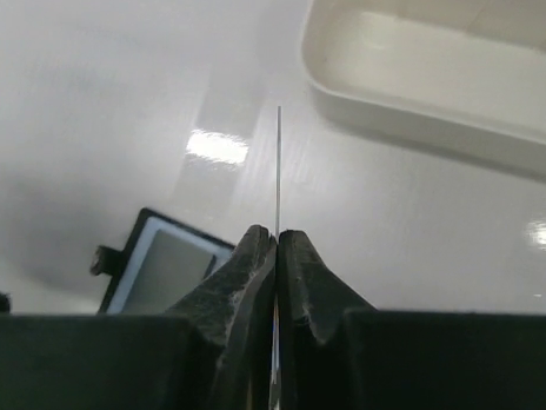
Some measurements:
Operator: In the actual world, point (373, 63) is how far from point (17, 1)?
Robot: 31.6 cm.
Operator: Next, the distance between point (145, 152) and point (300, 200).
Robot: 13.3 cm.
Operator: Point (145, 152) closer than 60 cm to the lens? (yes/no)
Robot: Yes.
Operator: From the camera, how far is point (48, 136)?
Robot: 38.9 cm.
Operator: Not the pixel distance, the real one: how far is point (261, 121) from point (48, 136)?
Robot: 18.1 cm.
